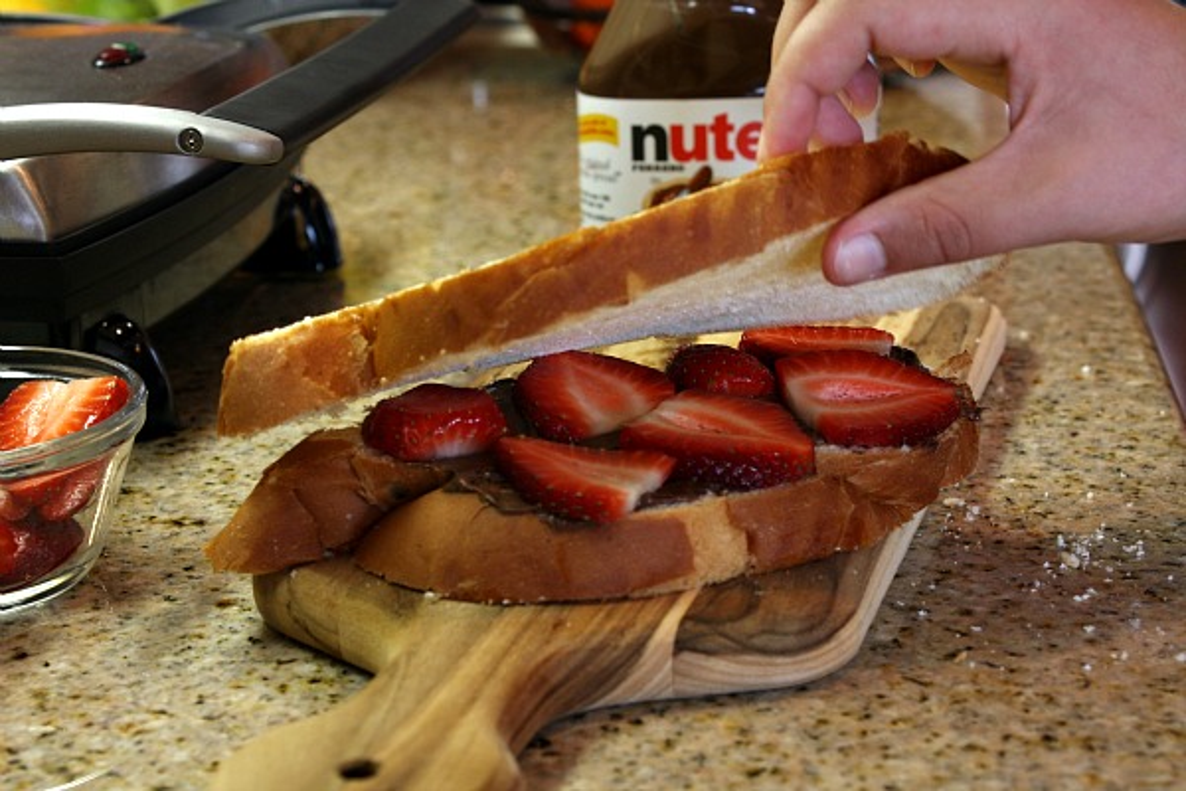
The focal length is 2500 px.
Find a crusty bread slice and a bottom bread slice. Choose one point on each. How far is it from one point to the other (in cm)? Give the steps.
Crusty bread slice: at (603, 289), depth ≈ 50.9 cm
Bottom bread slice: at (663, 534), depth ≈ 48.5 cm
Gap in the image plane ≈ 5.0 cm
Depth gap = 50.9 - 48.5 = 2.4 cm
Total distance = sqrt(gap in the image plane^2 + depth gap^2) = sqrt(5.0^2 + 2.4^2) = 5.5 cm
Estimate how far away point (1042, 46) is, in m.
0.491
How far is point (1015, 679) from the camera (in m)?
0.475
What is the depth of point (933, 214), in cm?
49.6
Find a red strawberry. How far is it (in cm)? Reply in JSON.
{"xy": [724, 439], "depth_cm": 49.9}
